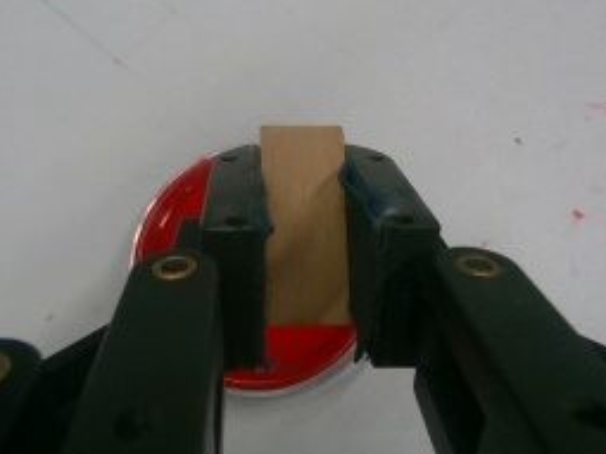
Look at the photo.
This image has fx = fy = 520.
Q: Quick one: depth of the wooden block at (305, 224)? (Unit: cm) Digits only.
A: 9.7
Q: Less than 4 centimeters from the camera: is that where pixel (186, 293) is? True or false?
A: False.
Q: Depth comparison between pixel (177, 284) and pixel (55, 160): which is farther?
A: pixel (55, 160)
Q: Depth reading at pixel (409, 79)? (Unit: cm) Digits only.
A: 19.1
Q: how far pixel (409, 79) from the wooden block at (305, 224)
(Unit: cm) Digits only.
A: 11.5
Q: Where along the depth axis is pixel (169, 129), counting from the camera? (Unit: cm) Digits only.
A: 18.4
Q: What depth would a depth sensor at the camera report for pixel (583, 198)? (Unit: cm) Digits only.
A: 18.0
